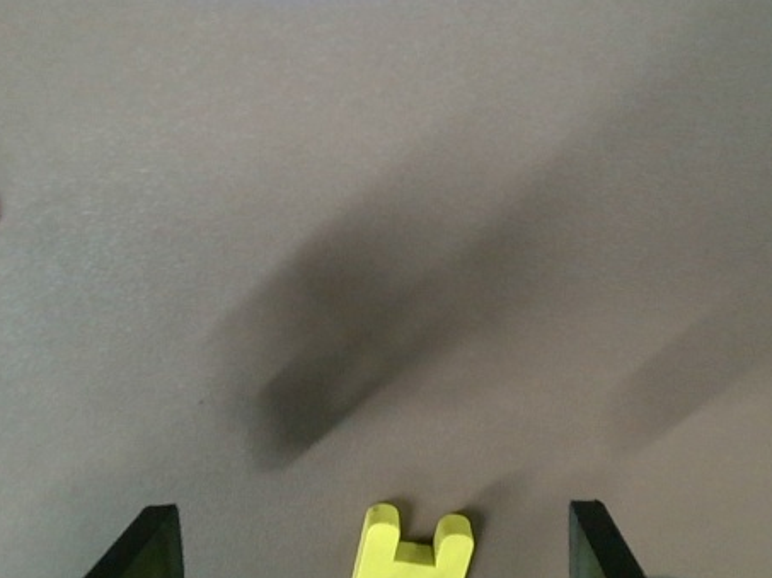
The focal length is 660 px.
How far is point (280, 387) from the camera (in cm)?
16.8
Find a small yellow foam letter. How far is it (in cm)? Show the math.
Pixel: (387, 560)
Edge pixels: (357, 556), (466, 573)
Size in pixels = √((466 − 357)² + (573 − 556)²) = 110 px
Real size ≈ 3.0 cm
Distance = focal length × real size ÷ size in pixels = 660 × 3.0 ÷ 110 = 18.0 cm
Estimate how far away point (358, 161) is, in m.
0.150
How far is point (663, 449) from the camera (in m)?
0.179
